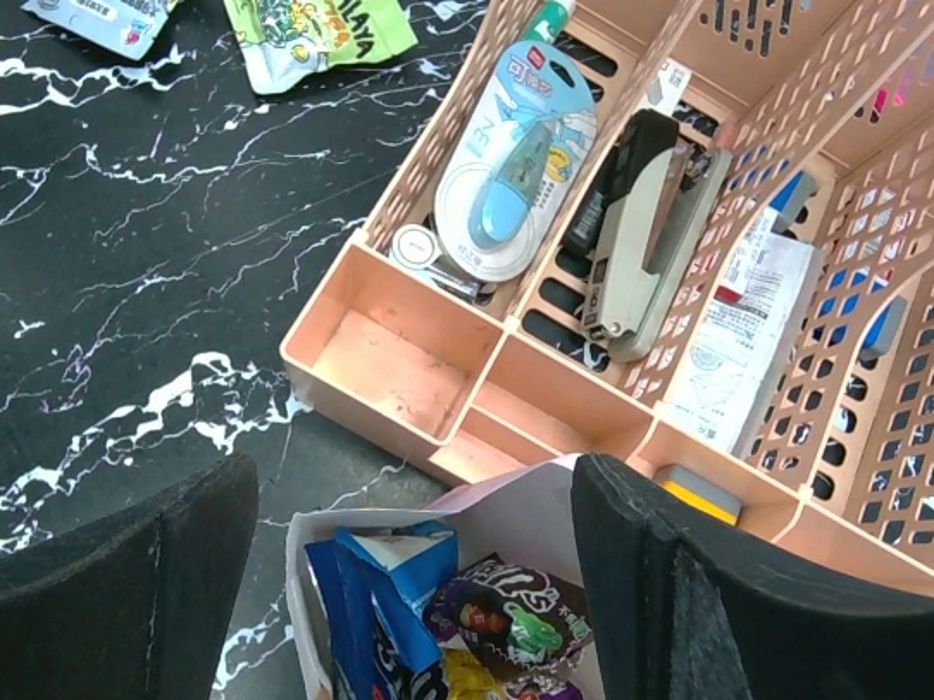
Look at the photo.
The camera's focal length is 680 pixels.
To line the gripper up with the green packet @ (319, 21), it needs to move 6.6 cm to the left.
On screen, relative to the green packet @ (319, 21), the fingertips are lower.
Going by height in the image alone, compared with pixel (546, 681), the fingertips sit higher.
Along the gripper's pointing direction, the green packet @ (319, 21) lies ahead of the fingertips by 34.9 cm.
